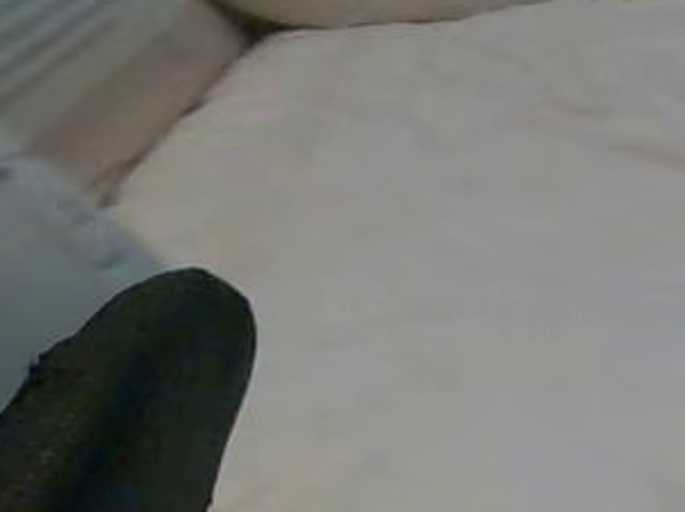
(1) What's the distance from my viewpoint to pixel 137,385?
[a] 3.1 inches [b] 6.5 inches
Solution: a
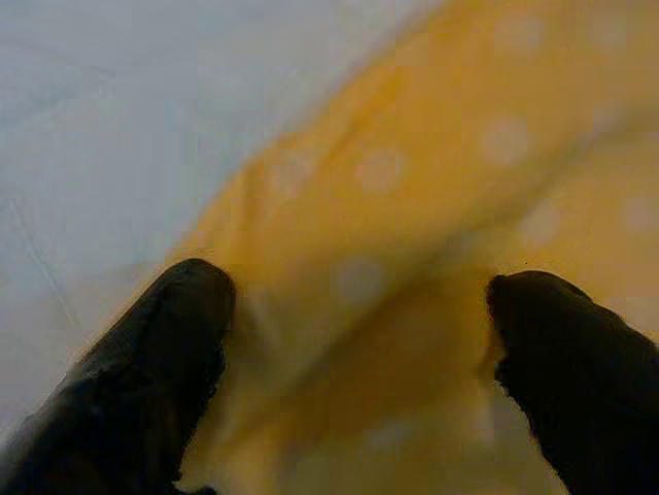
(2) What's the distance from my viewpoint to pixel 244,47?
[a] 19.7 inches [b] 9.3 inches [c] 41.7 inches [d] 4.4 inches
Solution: d
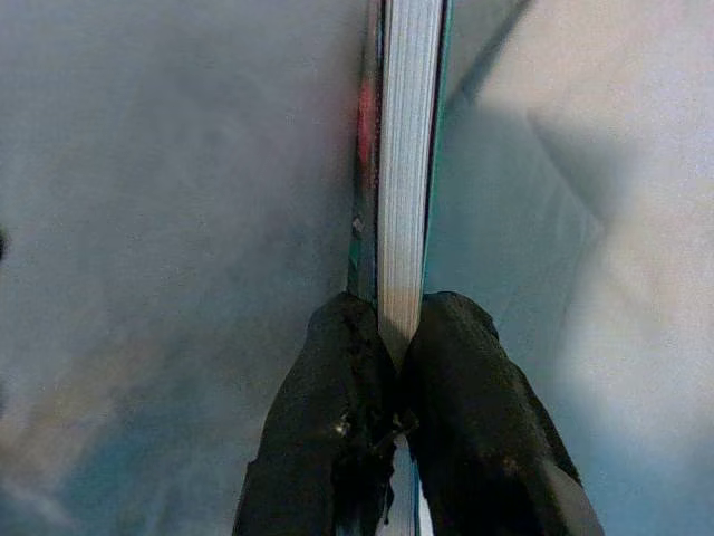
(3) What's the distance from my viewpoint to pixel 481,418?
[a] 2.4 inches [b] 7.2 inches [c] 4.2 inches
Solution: a
